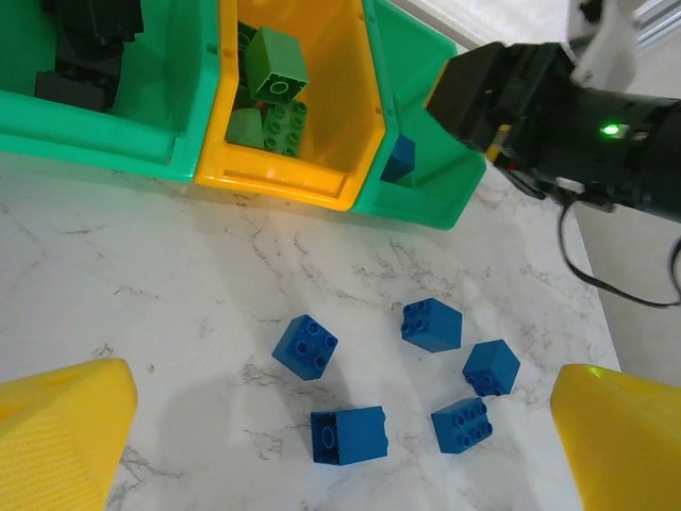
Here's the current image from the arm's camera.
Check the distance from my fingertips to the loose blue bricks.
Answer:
25.0 centimetres
